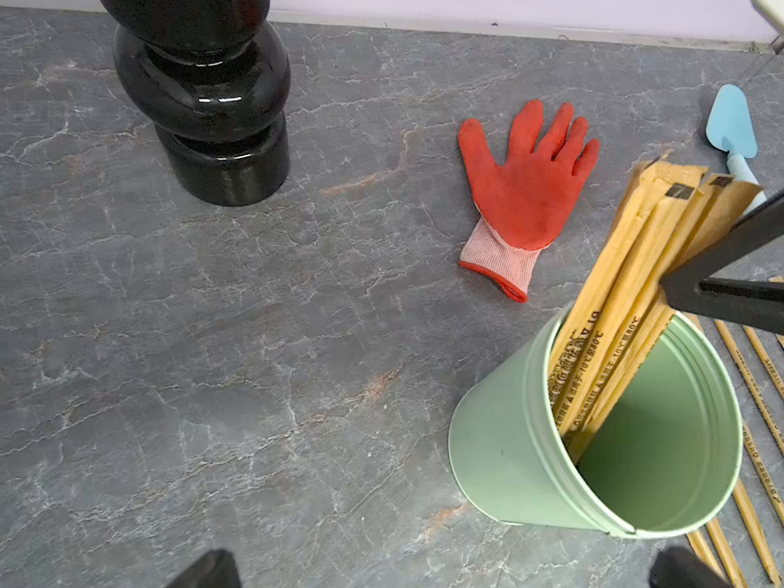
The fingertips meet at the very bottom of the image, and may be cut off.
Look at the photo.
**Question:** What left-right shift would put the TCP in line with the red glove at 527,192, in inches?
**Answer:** Close to 3.4 in to the right.

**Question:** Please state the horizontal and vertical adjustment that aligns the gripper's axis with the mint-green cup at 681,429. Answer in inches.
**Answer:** Shift 5.3 in to the right and 2.5 in down.

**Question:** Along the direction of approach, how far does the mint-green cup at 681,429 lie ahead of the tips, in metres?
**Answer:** 0.125 m forward.

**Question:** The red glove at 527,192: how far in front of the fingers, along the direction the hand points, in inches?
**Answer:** About 14.2 in along the axis.

